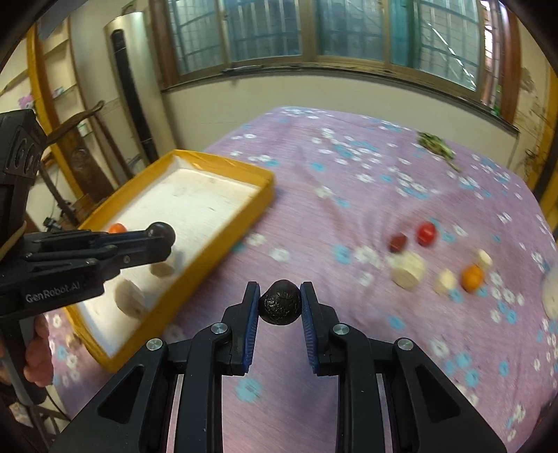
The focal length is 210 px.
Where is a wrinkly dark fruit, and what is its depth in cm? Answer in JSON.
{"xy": [280, 302], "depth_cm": 10.8}
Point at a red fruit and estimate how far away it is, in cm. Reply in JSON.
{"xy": [427, 233], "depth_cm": 21.1}
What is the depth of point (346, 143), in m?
0.418
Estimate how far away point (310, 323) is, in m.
0.086
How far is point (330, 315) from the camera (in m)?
0.090
